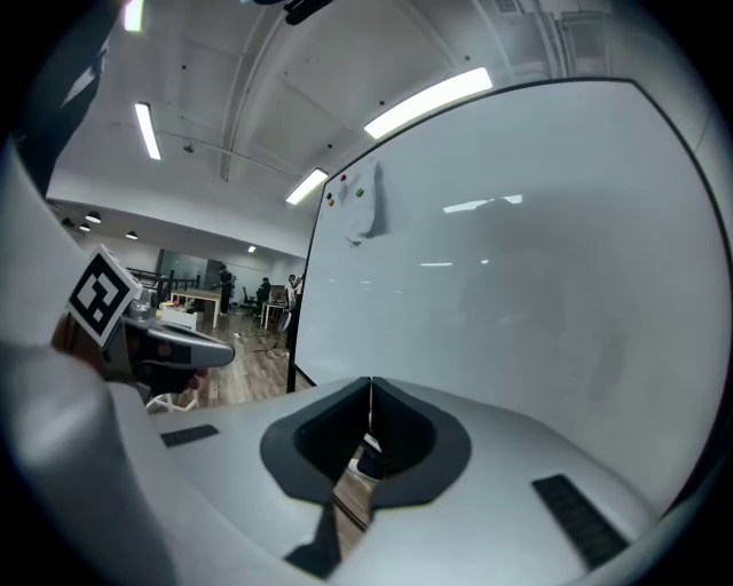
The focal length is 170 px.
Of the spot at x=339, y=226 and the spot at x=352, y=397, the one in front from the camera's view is the spot at x=352, y=397.
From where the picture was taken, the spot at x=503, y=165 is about 9 in away.
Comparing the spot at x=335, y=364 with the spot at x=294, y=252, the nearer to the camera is the spot at x=335, y=364.
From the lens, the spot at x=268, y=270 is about 189 in away.
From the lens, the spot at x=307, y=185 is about 93 in away.
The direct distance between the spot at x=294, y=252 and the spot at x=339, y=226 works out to 152 in.
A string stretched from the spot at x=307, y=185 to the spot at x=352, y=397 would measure 119 in.
